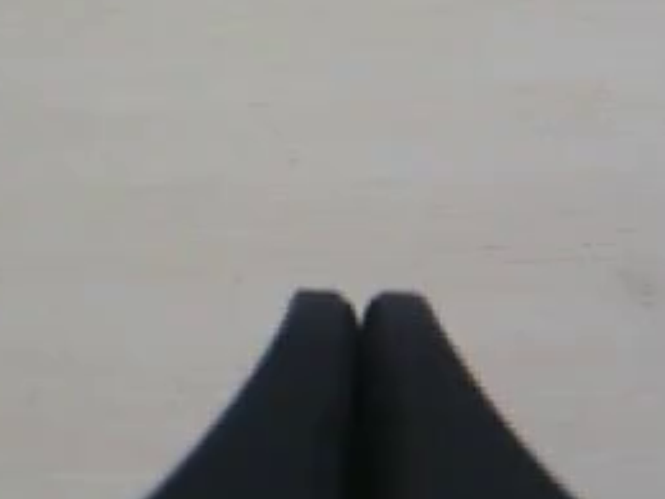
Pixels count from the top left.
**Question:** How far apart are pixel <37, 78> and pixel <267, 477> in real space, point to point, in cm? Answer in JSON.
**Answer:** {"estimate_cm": 43.2}

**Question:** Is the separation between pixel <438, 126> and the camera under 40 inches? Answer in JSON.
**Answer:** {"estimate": true}

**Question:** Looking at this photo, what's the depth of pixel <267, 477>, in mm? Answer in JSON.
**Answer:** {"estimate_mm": 85}

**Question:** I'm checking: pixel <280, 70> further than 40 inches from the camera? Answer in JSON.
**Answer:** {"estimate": false}

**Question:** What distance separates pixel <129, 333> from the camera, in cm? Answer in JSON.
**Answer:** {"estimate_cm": 38.8}

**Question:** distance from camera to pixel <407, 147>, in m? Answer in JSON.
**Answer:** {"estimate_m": 0.457}

